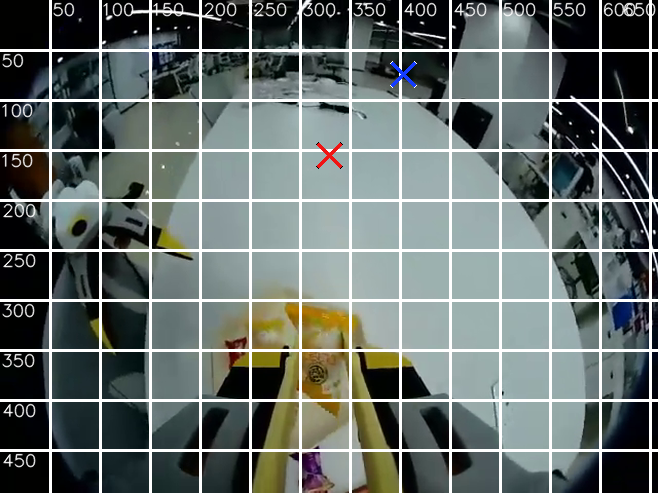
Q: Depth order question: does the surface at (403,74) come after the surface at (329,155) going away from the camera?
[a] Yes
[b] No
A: a
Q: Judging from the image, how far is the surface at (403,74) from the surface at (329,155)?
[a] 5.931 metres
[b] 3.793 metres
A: a
